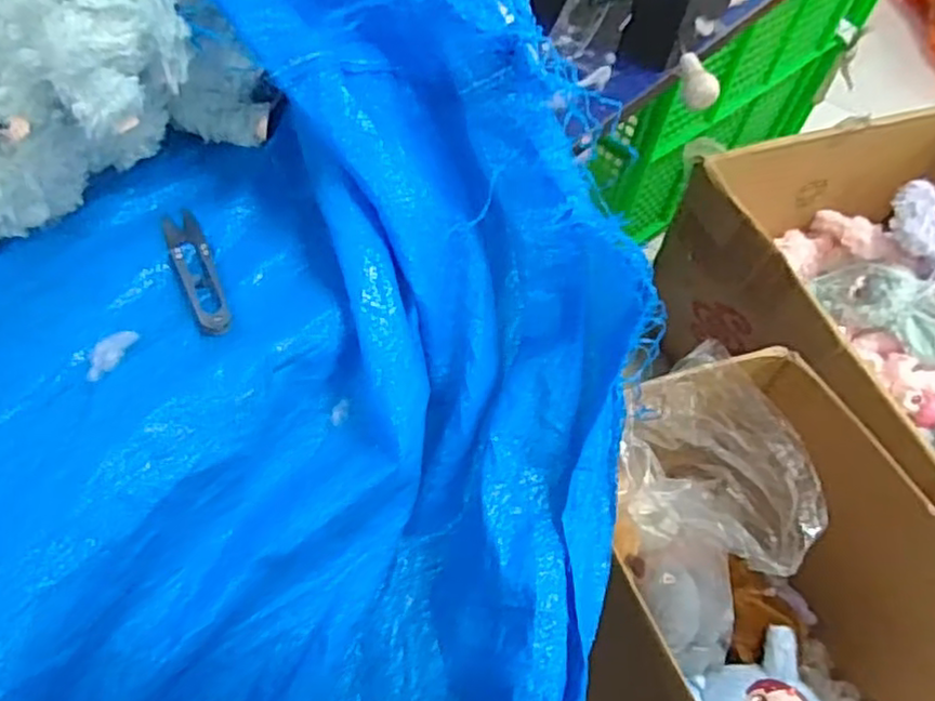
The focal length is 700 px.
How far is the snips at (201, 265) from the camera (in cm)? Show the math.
Edge pixels: (176, 218), (218, 336)
Actual size: about 7.5 cm
Apparent size = sqrt((218 - 176)^2 + (336 - 218)^2) = 125 px
Depth = focal length * actual size / apparent size = 700 * 7.5 / 125 = 42.0 cm
